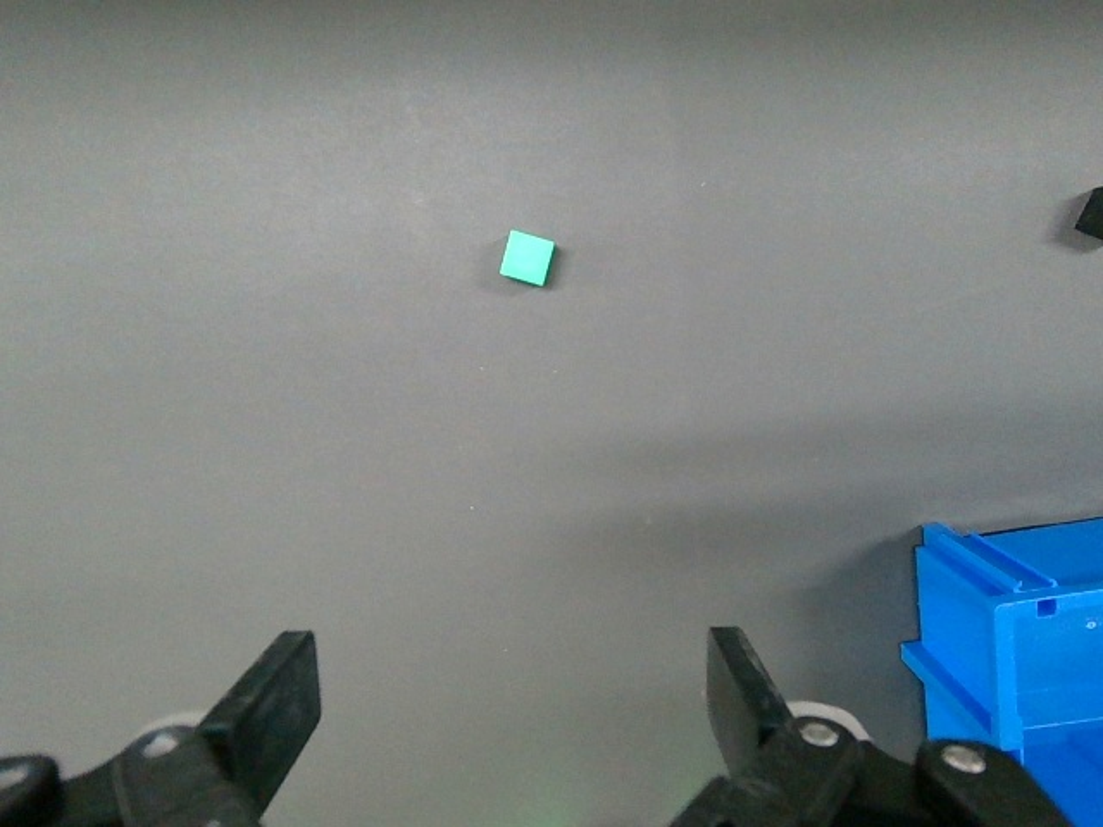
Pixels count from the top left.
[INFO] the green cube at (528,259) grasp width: 39 mm
